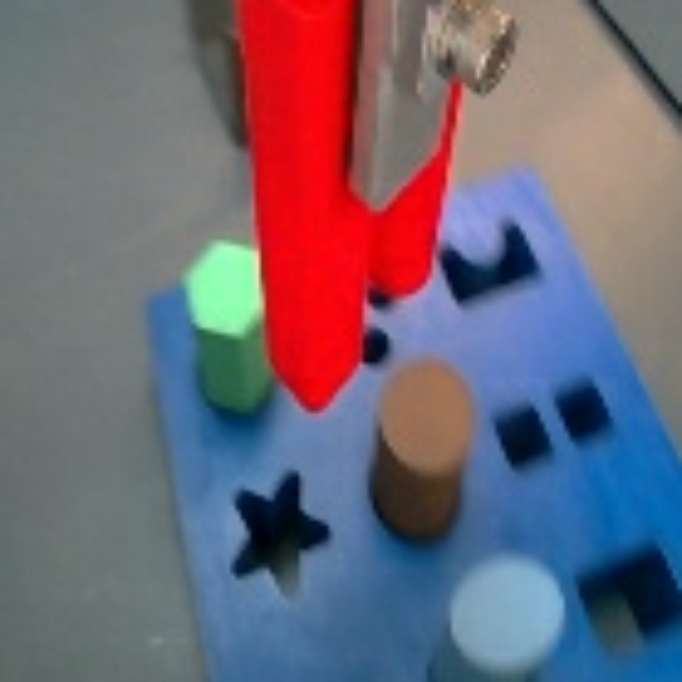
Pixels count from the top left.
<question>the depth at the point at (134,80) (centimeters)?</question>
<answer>53.7 centimeters</answer>
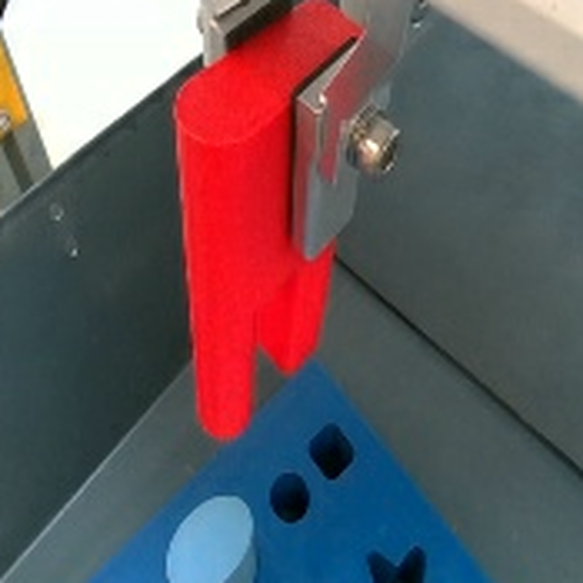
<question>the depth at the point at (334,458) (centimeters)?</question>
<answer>34.0 centimeters</answer>
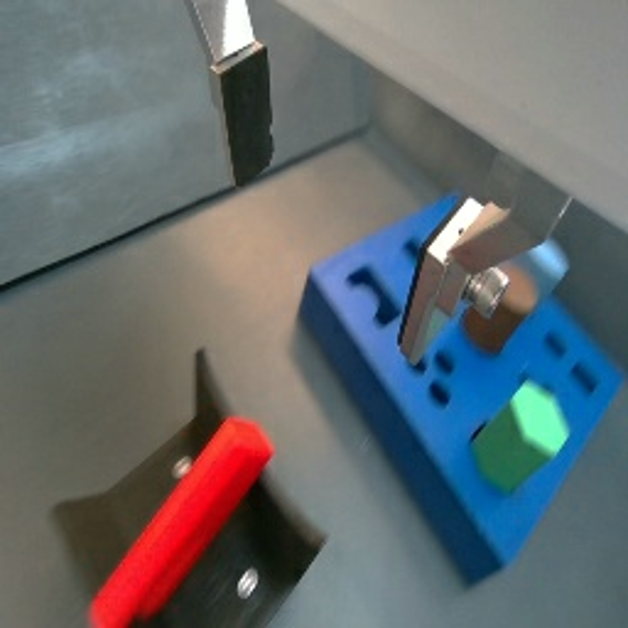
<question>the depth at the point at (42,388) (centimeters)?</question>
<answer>28.9 centimeters</answer>
